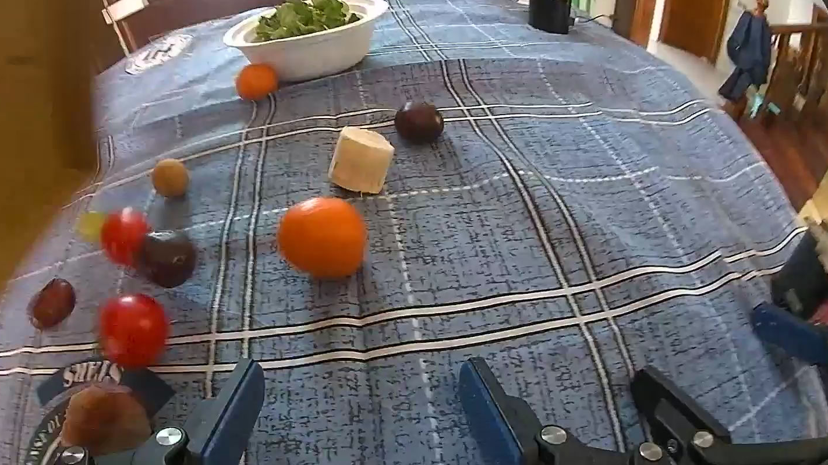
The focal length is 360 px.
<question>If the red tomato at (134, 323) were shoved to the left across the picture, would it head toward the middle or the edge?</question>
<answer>the edge</answer>
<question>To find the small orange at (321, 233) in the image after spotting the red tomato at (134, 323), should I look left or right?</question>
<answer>right</answer>
